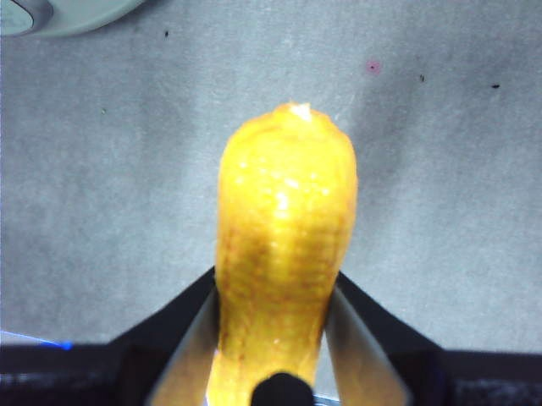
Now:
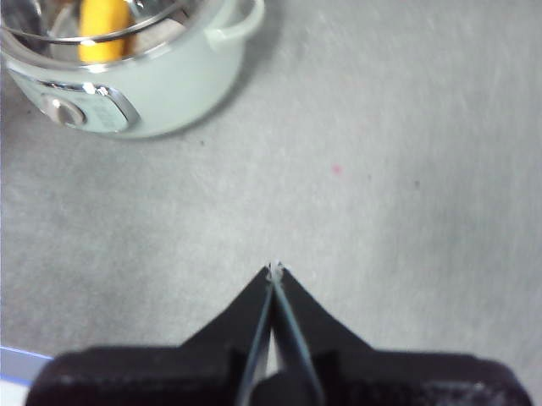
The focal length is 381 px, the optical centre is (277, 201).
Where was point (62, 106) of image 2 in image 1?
out of view
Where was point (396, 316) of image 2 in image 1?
[448, 281]
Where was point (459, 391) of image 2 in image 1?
on the gripper
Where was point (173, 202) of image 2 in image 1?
[136, 131]
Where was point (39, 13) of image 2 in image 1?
out of view
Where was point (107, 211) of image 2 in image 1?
[49, 148]
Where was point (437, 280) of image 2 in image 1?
[510, 231]
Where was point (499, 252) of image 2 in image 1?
out of view
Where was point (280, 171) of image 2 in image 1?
[287, 75]
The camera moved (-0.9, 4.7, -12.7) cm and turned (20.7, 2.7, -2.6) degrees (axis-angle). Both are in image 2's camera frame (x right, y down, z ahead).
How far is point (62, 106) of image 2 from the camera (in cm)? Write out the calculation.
In image 1: out of view, so can't triangulate
Depth ≈ 35.4 cm
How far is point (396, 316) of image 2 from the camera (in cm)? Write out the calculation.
In image 1: (448, 281)
Lens distortion: small
With the camera's turn undone = (448, 281) rotated by (-20.7, -2.7, 2.6) degrees = (445, 450)
Shift in y = 450 - 316 = 134 px
Pixels from centre = 450 - 201 = 249 px
Depth = (focal length * move down - pixels from centre * move ahead) / shift = (381 * 4.7 - 249 * (-12.7)) / 134 = (1790.7 - (-3162.3)) / 134 = 4953 / 134 = 37.0 cm
